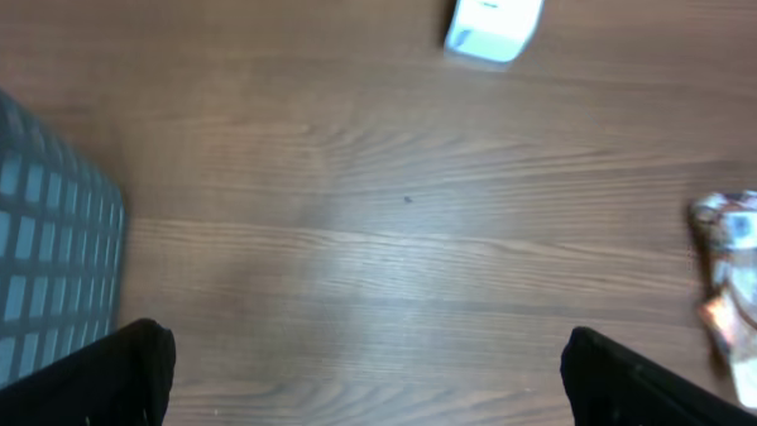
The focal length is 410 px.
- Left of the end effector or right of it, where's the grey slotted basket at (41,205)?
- My answer: left.
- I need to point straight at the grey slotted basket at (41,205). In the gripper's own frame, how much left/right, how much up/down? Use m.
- It's 0.216 m left and 0.051 m down in the gripper's frame.
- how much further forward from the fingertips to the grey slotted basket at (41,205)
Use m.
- Close to 0.171 m.
